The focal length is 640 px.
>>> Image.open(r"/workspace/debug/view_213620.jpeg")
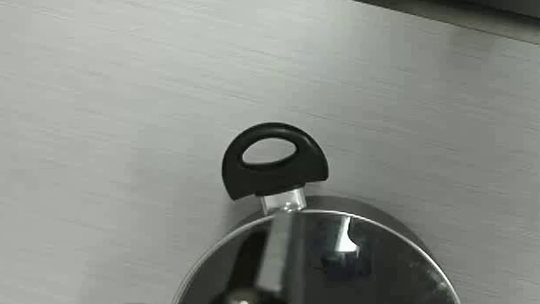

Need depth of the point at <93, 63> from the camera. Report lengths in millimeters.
634 millimetres
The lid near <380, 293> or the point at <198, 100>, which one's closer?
The lid near <380, 293>
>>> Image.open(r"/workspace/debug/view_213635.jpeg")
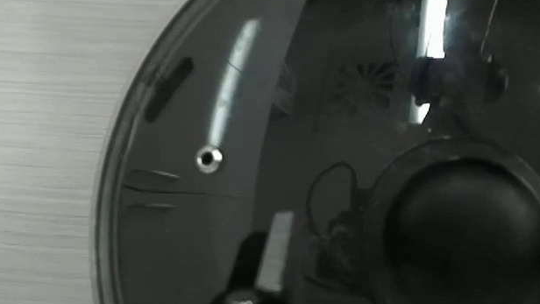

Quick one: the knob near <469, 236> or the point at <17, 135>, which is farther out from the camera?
The point at <17, 135>
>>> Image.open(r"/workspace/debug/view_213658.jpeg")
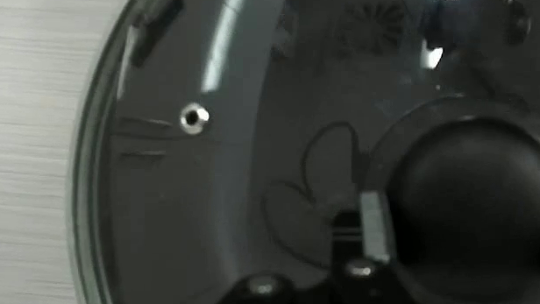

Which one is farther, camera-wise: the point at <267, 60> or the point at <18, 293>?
The point at <18, 293>
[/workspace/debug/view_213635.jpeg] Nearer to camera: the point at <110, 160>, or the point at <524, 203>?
The point at <524, 203>
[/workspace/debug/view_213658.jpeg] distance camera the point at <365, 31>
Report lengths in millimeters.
217 millimetres
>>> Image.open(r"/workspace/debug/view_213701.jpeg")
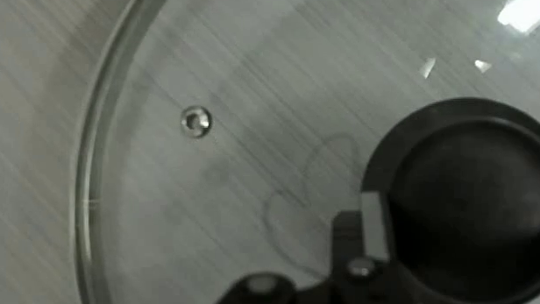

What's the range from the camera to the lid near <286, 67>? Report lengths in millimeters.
234 millimetres
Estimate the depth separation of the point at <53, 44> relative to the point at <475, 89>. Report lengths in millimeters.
51 millimetres
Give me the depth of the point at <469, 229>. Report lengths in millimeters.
151 millimetres
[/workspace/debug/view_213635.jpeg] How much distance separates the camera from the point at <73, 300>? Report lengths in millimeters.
357 millimetres
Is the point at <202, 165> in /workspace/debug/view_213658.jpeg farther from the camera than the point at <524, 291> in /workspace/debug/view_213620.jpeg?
No
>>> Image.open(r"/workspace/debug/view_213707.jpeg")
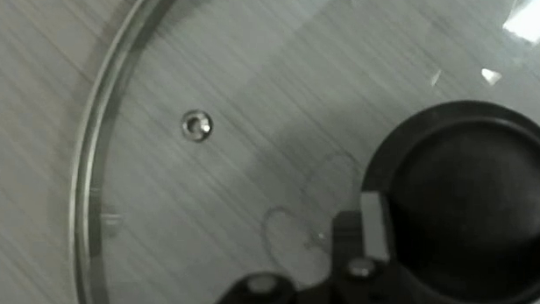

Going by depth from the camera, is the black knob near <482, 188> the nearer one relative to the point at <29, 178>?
Yes
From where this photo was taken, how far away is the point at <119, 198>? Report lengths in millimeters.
228 millimetres
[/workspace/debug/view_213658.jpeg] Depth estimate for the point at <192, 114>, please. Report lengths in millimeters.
235 millimetres
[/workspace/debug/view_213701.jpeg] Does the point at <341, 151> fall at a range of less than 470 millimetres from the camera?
Yes
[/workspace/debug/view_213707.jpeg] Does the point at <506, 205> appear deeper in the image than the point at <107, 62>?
No
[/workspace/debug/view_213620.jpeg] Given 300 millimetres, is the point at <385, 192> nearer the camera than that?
No
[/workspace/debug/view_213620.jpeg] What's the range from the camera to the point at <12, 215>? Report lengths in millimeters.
665 millimetres
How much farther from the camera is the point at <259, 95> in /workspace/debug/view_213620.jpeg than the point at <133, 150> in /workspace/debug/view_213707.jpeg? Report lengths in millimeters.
382 millimetres
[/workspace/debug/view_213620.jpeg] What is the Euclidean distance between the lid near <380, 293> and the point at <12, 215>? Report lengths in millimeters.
374 millimetres
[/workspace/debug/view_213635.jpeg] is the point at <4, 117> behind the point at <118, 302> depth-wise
Yes
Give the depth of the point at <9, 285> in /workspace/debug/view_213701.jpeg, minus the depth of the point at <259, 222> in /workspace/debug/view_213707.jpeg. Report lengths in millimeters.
49 millimetres
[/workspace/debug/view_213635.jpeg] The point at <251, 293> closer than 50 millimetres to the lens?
No
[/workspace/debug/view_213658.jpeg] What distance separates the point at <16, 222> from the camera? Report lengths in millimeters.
356 millimetres
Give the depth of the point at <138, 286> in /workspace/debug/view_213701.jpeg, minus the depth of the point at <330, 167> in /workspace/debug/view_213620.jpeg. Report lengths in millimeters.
-365 millimetres
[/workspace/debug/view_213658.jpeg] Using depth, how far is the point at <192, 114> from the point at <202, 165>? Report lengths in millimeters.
19 millimetres
